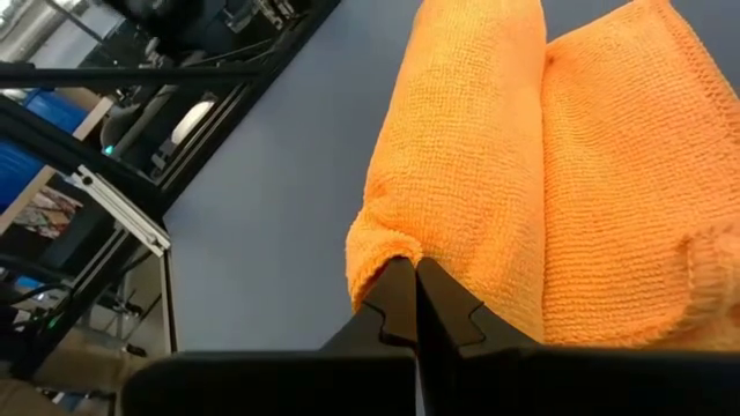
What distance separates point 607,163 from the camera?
14.2 centimetres

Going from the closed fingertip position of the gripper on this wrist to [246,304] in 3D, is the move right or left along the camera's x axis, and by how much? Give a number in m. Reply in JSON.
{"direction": "left", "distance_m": 0.103}

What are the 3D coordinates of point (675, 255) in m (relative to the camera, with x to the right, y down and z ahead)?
(0.091, 0.014, 0.112)

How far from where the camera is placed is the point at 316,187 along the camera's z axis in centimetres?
30.0

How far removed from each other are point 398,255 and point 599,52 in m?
0.14

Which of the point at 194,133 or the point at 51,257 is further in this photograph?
the point at 51,257

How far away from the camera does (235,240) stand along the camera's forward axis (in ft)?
1.12

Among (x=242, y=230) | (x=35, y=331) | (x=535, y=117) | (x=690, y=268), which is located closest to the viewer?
(x=690, y=268)

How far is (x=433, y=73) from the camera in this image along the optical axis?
14.1cm

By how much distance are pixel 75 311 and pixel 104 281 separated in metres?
0.05

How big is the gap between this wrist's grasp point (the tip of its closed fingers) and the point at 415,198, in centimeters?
2.4

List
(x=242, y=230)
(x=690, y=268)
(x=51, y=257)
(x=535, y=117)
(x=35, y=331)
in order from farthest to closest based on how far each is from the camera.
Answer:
(x=51, y=257)
(x=35, y=331)
(x=242, y=230)
(x=535, y=117)
(x=690, y=268)

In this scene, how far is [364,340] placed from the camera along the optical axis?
6.1 centimetres

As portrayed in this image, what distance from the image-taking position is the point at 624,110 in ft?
0.48

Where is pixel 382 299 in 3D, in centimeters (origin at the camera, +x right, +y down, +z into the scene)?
(0.2, 1.8, 7.7)

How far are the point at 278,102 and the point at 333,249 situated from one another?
1.003 ft

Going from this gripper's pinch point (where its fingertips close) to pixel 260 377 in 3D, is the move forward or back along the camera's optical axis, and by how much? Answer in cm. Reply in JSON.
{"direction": "back", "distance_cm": 7.4}

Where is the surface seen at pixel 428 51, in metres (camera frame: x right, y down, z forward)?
(0.022, -0.063, 0.151)

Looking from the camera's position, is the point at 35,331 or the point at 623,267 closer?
the point at 623,267

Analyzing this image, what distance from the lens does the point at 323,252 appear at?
0.812ft

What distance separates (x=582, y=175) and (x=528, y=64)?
5.1 centimetres

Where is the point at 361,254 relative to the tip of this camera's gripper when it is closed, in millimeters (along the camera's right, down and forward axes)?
(-14, -6, -5)

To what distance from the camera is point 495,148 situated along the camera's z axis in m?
0.13

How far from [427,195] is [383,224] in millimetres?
16

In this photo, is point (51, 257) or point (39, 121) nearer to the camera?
point (39, 121)

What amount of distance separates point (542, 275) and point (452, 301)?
0.06 meters

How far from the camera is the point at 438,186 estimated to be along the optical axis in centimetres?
11.9
